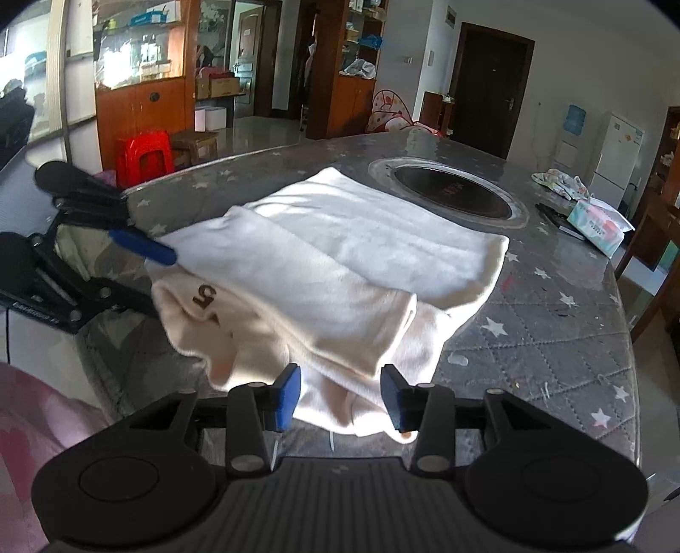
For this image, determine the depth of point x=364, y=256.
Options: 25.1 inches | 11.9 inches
11.9 inches
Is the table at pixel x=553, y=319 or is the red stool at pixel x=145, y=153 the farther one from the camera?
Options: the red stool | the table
the red stool
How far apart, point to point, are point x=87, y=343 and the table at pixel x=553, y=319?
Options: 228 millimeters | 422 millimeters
422 millimeters
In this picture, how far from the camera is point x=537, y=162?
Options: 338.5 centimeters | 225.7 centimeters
338.5 centimeters
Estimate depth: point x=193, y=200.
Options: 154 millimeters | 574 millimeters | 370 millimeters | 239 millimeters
370 millimeters
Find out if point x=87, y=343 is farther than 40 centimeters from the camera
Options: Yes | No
No
